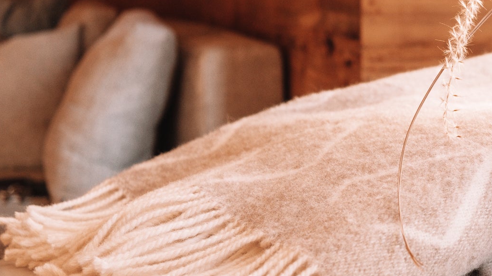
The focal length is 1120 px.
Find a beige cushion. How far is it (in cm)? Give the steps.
Pixel: (110, 105)
Opposite edges: (57, 201), (157, 20)
Span in pixels = √((157 − 57)² + (201 − 20)²) = 207 px
Real span ≈ 40.0 cm
Distance = focal length × real span ÷ span in pixels = 1120 × 40.0 ÷ 207 = 216.4 cm
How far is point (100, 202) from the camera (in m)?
1.227
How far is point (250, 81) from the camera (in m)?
2.327
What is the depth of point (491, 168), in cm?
111.7
